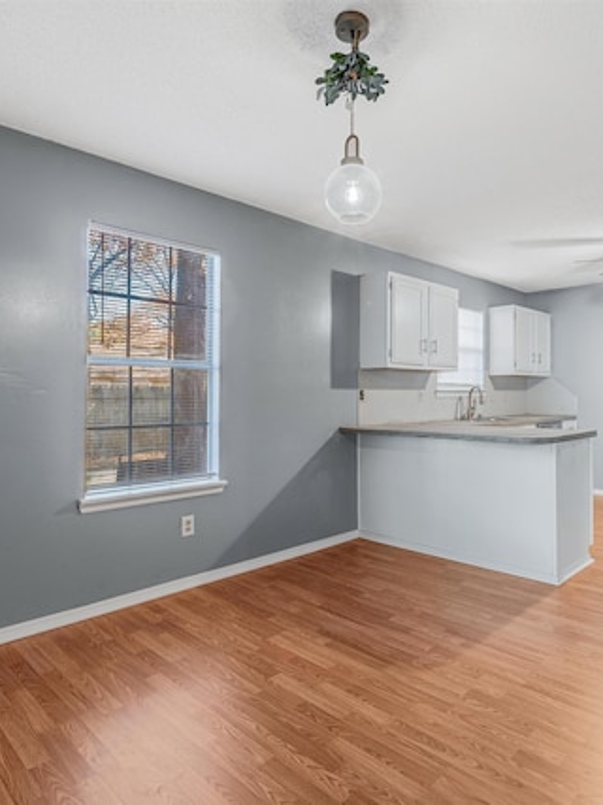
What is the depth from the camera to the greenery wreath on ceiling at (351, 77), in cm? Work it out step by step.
Edge pixels: (314, 81), (388, 81)
True span across the view ≈ 25.8 cm
Apparent span = 388 − 314 = 74 px
Focal length ≈ 530 px
Distance = focal length × true span ÷ apparent span = 530 × 25.8 ÷ 74 = 184.8 cm
